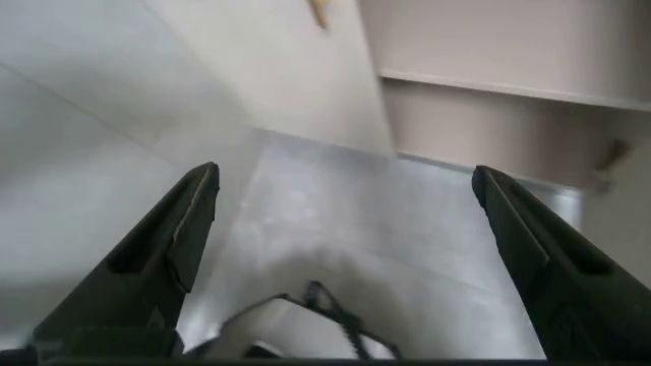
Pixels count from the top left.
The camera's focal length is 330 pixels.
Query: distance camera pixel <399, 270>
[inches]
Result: Somewhere near 32.9 in.
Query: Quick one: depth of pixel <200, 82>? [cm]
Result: I'd estimate 68.8 cm.
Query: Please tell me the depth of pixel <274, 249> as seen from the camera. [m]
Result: Close to 0.982 m.
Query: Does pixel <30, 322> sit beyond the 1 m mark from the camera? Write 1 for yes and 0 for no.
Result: 0
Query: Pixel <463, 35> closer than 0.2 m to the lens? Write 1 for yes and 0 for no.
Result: 0
